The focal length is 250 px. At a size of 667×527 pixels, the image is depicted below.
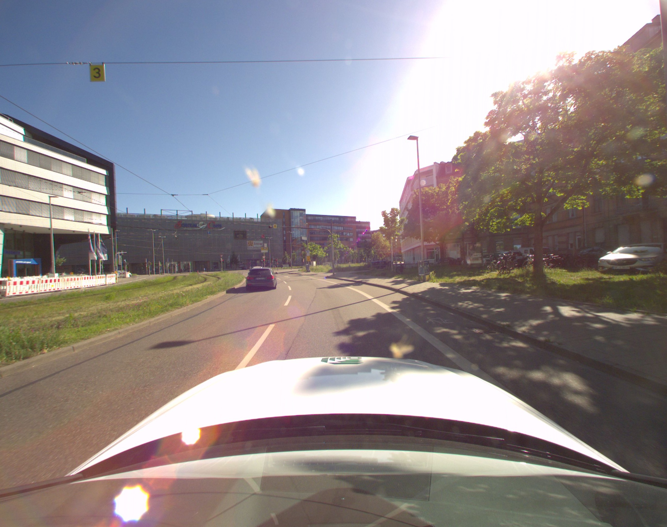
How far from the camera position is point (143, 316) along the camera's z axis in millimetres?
7204

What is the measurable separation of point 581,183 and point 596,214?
22244mm

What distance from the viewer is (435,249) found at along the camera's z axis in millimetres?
48356

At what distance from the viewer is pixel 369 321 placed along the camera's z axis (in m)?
6.43

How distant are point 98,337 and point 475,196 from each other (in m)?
16.2

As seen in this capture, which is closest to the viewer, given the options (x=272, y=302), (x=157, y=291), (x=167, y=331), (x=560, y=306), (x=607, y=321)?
(x=607, y=321)

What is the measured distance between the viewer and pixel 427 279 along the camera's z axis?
49.9 feet

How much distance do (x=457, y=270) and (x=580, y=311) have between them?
15558mm

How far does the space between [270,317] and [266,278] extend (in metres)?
7.76

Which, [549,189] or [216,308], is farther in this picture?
[549,189]

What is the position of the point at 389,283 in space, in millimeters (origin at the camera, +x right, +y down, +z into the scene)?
(3064, 1279, 14749)

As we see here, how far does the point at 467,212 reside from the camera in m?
18.0

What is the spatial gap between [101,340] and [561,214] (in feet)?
143

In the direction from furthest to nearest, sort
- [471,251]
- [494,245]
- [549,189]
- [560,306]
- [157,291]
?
1. [494,245]
2. [471,251]
3. [157,291]
4. [549,189]
5. [560,306]

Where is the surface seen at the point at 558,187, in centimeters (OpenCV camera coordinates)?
(1193, -398, 1354)

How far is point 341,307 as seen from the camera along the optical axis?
8.56 meters

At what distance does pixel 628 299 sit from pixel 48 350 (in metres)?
12.2

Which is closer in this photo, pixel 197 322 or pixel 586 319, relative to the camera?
pixel 586 319

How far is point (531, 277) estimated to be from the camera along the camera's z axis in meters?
11.9

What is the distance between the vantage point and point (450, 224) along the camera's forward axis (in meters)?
23.6

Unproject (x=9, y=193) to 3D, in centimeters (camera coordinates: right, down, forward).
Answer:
(-4472, -916, 3400)

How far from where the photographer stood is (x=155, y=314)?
7357 millimetres

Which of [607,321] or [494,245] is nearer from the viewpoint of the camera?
[607,321]
